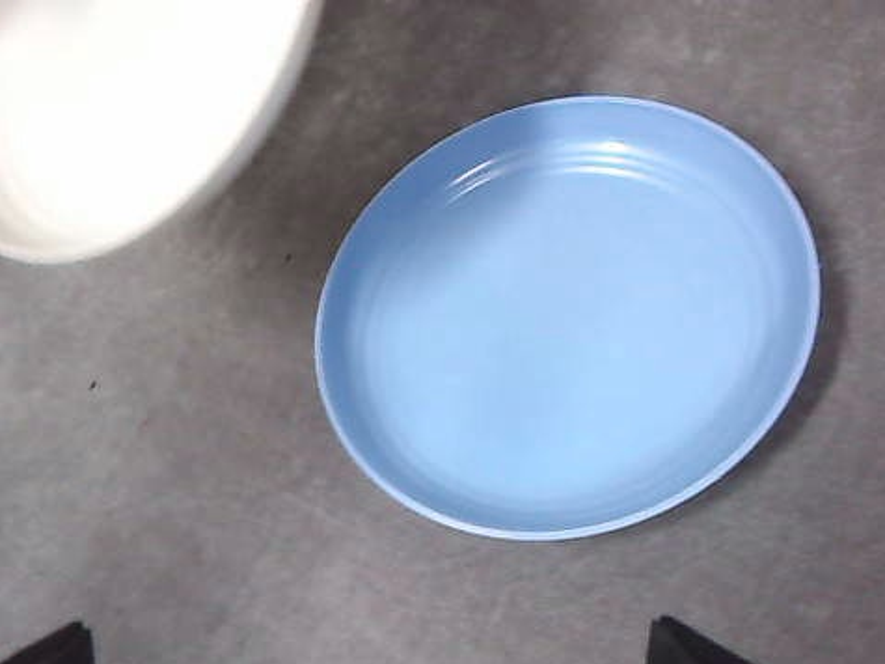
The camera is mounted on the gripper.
<question>The white plate at 95,112 would linger in the frame longest under a pan in which direction, left or right?</question>
<answer>left</answer>
<question>Suppose the planner mirrors the frame horizontally. Which side, right or left, holds the white plate at 95,112?</question>
<answer>right</answer>
